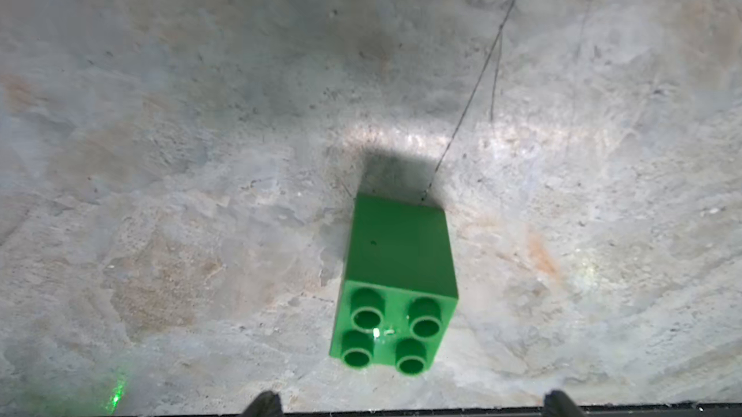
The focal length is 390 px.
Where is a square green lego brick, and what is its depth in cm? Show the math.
Position in the image: (396, 302)
Opposite edges: (344, 278), (457, 298)
Size in the image = sqrt((457 - 344)**2 + (298 - 278)**2) = 115 px
True size ~ 3.2 cm
Depth = focal length * true size / size in the image = 390 * 3.2 / 115 = 10.9 cm
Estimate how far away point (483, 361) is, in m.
0.184
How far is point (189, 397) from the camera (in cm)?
19.2
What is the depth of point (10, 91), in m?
0.113
